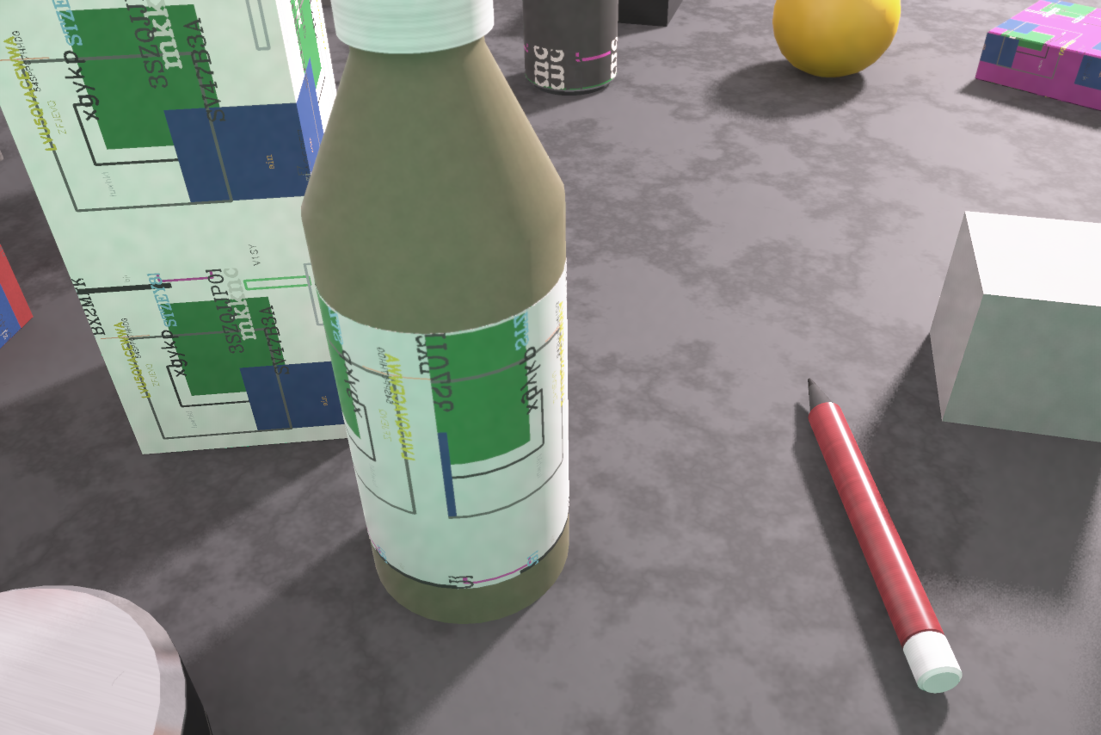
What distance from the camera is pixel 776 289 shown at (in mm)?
368

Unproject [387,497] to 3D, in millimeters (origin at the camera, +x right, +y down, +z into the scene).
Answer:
(-39, 31, 224)

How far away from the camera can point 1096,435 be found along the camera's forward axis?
11.64 inches

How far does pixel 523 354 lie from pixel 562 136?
30.7cm

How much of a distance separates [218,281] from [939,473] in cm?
22.4

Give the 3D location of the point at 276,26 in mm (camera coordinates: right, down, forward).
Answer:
(-65, -81, 221)

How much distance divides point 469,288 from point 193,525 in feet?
0.477

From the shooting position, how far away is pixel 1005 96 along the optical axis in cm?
51.1

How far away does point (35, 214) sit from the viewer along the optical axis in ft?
1.405

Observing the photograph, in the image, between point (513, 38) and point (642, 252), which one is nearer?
point (642, 252)

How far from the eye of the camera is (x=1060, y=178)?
0.436 m

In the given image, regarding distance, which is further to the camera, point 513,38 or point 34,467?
point 513,38

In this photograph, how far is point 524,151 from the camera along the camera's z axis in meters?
0.184

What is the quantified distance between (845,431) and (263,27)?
20.1 cm

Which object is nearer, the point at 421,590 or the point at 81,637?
the point at 81,637

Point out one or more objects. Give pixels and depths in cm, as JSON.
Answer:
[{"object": "pen", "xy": [883, 549], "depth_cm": 25.1}]

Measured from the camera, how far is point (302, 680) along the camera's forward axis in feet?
0.771

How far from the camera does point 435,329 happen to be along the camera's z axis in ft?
0.612
